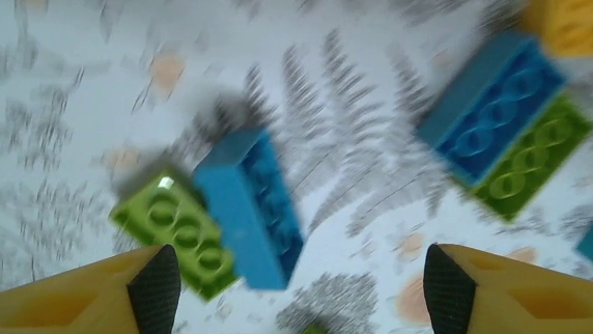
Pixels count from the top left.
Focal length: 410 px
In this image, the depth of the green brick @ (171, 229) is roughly 18.0 centimetres.
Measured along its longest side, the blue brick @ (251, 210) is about 6.7 centimetres.
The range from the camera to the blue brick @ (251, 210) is 15.6 centimetres.
